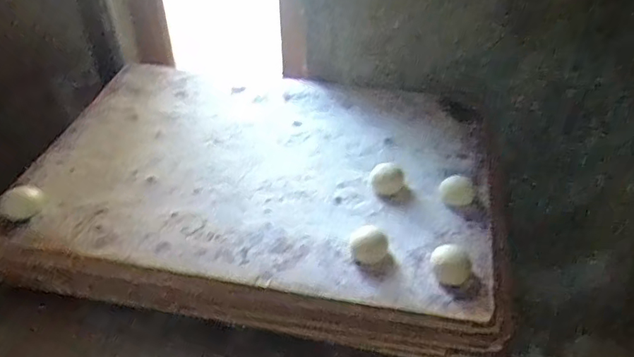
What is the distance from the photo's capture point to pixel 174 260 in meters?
0.588

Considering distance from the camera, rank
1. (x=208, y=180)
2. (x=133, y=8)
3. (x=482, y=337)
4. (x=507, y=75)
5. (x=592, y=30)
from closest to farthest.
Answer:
(x=482, y=337), (x=208, y=180), (x=592, y=30), (x=507, y=75), (x=133, y=8)

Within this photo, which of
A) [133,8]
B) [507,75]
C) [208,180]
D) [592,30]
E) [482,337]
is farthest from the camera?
[133,8]

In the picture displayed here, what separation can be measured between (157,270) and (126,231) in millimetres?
74

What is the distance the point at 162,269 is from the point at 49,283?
15.6 centimetres

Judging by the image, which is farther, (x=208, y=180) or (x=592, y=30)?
(x=592, y=30)

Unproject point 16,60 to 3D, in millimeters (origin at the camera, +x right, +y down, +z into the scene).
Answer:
(-602, -237, 1049)

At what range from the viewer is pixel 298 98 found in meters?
0.850

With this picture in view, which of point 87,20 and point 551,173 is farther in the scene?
point 87,20

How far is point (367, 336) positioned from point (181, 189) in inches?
11.94

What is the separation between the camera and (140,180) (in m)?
0.698

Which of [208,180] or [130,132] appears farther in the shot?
[130,132]

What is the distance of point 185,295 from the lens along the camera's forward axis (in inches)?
23.29

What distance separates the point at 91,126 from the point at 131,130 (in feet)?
0.203

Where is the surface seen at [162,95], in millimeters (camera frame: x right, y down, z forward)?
(-256, -138, 868)

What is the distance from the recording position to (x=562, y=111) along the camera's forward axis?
84.1 cm

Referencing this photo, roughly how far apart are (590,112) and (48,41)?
97.0 centimetres

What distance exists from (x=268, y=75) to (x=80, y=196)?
39.1 cm

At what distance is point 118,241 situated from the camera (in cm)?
61.4

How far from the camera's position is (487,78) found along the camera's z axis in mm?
872

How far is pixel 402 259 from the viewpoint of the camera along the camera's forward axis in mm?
585

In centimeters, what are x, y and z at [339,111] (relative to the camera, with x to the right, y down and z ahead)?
(3.5, -10.4, 80.5)

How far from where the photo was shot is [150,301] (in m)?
0.607
